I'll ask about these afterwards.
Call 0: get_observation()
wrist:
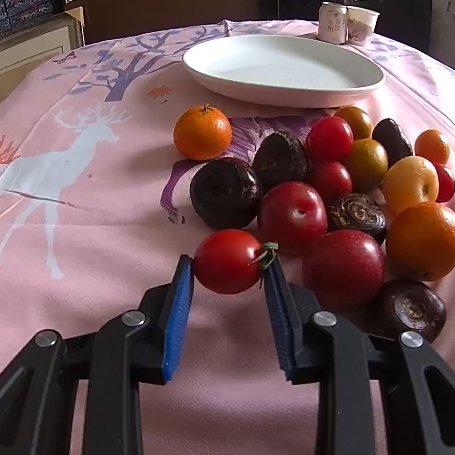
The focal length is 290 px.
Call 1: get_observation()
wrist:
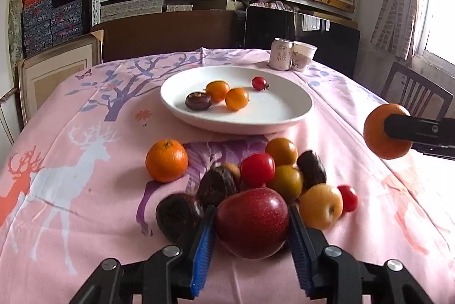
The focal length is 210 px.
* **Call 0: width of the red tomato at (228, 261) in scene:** 2.5 cm.
